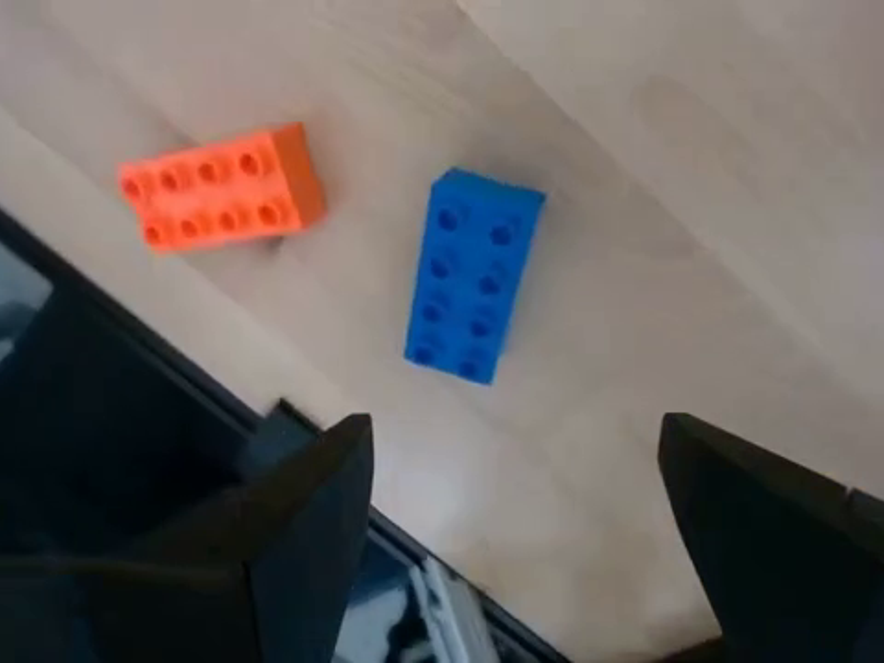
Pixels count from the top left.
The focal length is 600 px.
Direction check: does moving the orange block at pixel [225, 192] to the blue block at pixel [483, 210] mean going left or right in the image? right
Which vertical direction in the image leads the gripper away from the blue block at pixel [483, 210]? down
moving the gripper 20cm forward: do the fingertips end up past the orange block at pixel [225, 192]? yes
Does the gripper overshoot the blue block at pixel [483, 210] with its fingertips when it advances 3.3cm in its pointing direction? no
